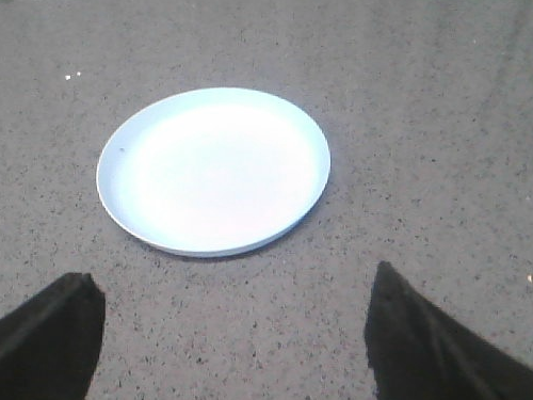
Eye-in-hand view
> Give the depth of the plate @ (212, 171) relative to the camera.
43.2 centimetres
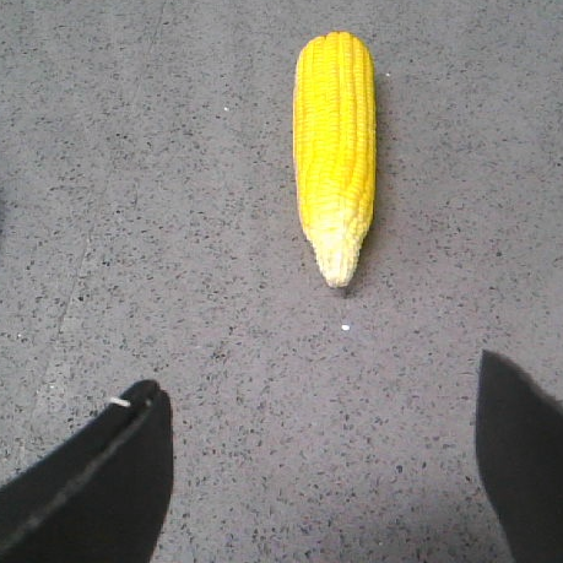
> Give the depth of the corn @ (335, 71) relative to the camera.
37.0 centimetres
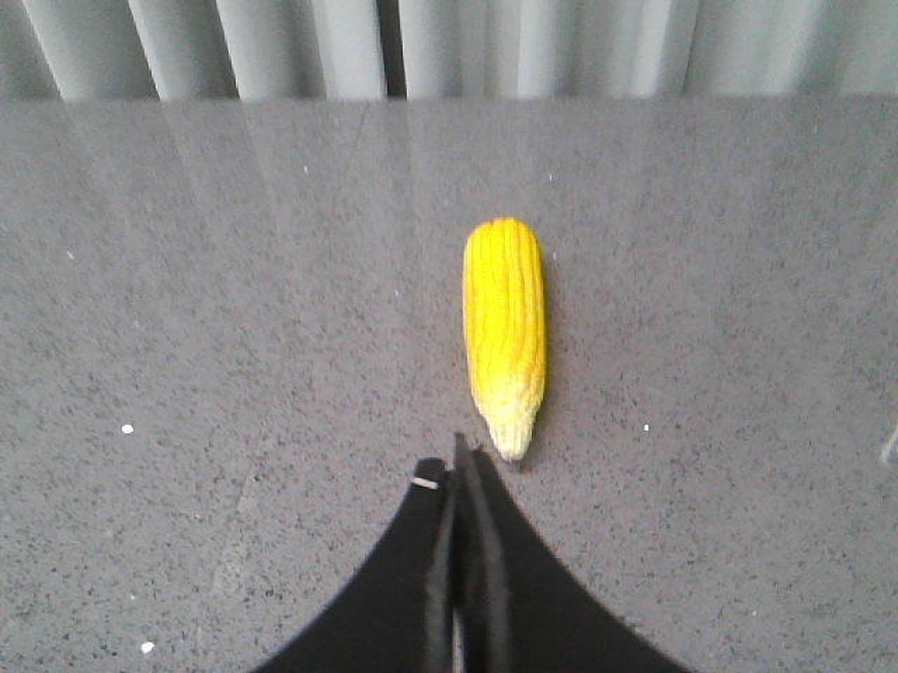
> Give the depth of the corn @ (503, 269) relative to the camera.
42.6 centimetres
